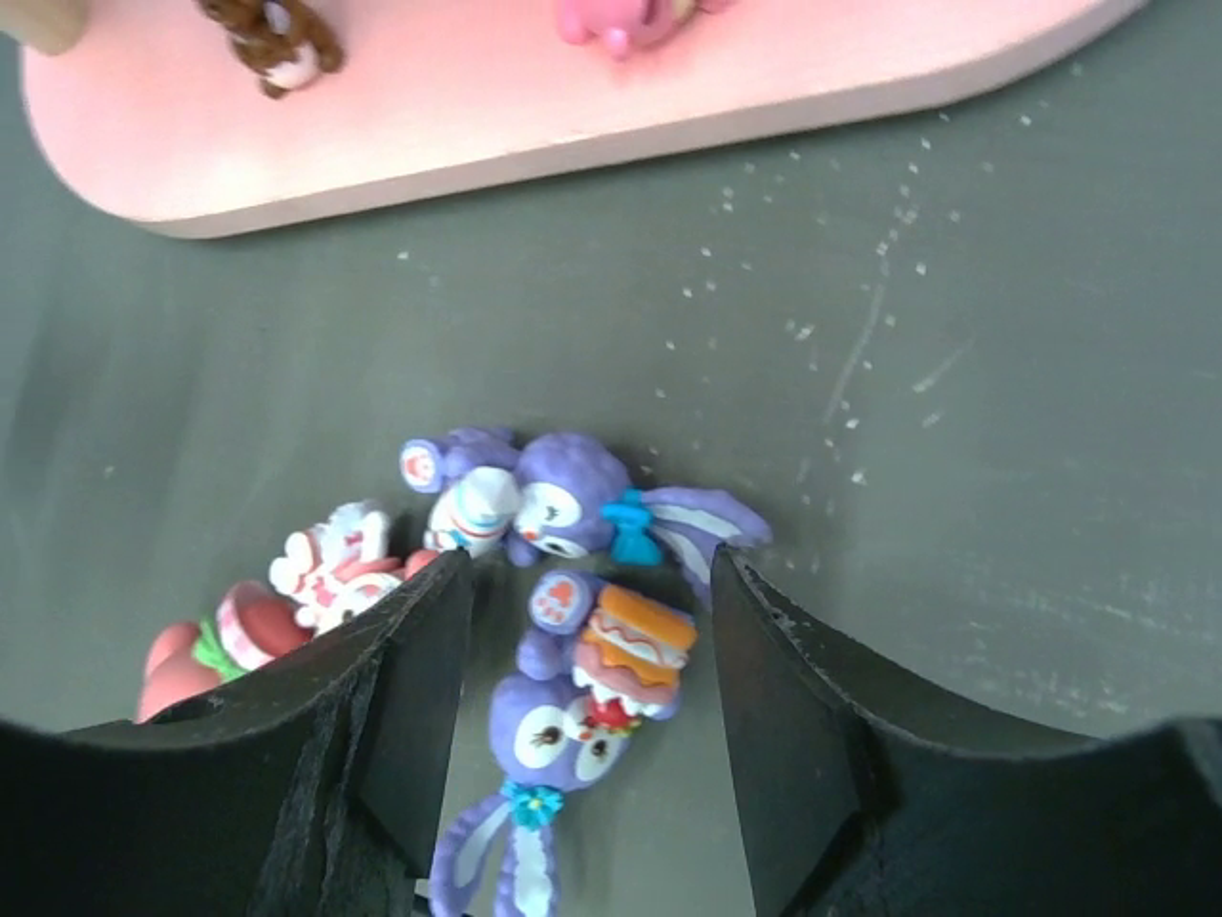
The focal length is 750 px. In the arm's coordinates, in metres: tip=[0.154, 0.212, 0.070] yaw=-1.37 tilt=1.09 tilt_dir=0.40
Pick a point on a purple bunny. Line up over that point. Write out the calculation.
Purple bunny: pixel (554, 753)
Going straight down, the gripper lands at: (667, 576)
Gap right in the image ≈ -0.022 m
Gap up in the image ≈ -0.042 m
Image right, in the arm's axes = (cos(yaw), sin(yaw)) = (cos(-1.37), sin(-1.37)) = (0.199, -0.980)
Image up, in the arm's axes = (-sin(yaw), cos(yaw)) = (0.980, 0.199)
Move = gap right × image right + gap up × image up = -0.022 × (0.199, -0.980) + (-0.042) × (0.980, 0.199) = (-0.046, 0.013) m
Target = tip + move = (0.154, 0.212) + (-0.046, 0.013) = (0.108, 0.225) m
Length of the move = √((-0.046)² + 0.013²) = 0.048 m
Lined up already (within 0.02 m)? 0.048 ≥ 0.02, so no
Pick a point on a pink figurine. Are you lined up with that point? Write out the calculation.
Pink figurine: pixel (252, 629)
Going straight down, the gripper lands at: (667, 576)
Gap right in the image ≈ -0.110 m
Gap up in the image ≈ -0.015 m
Image right, in the arm's axes = (cos(yaw), sin(yaw)) = (cos(-1.37), sin(-1.37)) = (0.199, -0.980)
Image up, in the arm's axes = (-sin(yaw), cos(yaw)) = (0.980, 0.199)
Move = gap right × image right + gap up × image up = -0.110 × (0.199, -0.980) + (-0.015) × (0.980, 0.199) = (-0.037, 0.105) m
Target = tip + move = (0.154, 0.212) + (-0.037, 0.105) = (0.117, 0.317) m
Length of the move = √((-0.037)² + 0.105²) = 0.111 m
Lined up (within 0.02 m)? 0.111 ≥ 0.02, so no
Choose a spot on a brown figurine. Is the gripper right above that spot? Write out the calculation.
Brown figurine: pixel (281, 39)
Going straight down, the gripper lands at: (667, 576)
Gap right in the image ≈ -0.100 m
Gap up in the image ≈ 0.152 m
Image right, in the arm's axes = (cos(yaw), sin(yaw)) = (cos(-1.37), sin(-1.37)) = (0.199, -0.980)
Image up, in the arm's axes = (-sin(yaw), cos(yaw)) = (0.980, 0.199)
Move = gap right × image right + gap up × image up = -0.100 × (0.199, -0.980) + 0.152 × (0.980, 0.199) = (0.129, 0.128) m
Target = tip + move = (0.154, 0.212) + (0.129, 0.128) = (0.283, 0.340) m
Length of the move = √(0.129² + 0.128²) = 0.182 m
Lined up (within 0.02 m)? 0.182 ≥ 0.02, so no
